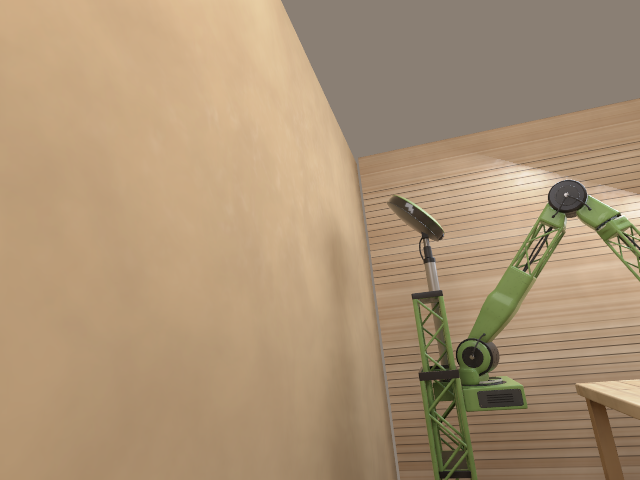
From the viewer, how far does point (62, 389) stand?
43.2 cm

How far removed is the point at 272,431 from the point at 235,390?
0.20 meters

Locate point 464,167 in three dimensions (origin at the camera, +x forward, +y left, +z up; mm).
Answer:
(2884, -1039, 521)

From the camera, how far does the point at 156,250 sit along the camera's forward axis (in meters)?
0.62

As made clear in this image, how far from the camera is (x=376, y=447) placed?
2110 mm

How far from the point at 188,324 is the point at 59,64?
0.41 m

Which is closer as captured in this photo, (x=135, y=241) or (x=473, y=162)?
(x=135, y=241)

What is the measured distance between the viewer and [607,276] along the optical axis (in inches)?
97.99

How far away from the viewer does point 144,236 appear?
0.60m

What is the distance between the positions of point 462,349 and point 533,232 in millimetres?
525

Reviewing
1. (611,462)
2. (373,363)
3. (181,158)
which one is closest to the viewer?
(181,158)

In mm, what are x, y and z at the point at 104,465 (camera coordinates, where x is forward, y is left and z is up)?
(468, 252, -263)

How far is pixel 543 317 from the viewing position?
253.4 centimetres

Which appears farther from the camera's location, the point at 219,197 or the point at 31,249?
the point at 219,197

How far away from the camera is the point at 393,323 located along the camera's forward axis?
9.105 feet

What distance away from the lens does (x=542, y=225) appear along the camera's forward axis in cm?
157.3

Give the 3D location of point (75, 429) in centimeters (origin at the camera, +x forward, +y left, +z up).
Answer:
(44.0, 26.8, -20.8)

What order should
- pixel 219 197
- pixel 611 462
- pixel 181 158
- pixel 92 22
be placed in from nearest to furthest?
1. pixel 92 22
2. pixel 181 158
3. pixel 219 197
4. pixel 611 462

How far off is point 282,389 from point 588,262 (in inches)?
92.91

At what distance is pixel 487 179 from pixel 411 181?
0.52 m

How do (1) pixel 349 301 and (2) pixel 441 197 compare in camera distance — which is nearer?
(1) pixel 349 301

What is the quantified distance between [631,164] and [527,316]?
3.922 feet

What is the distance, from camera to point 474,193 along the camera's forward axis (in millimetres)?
2823
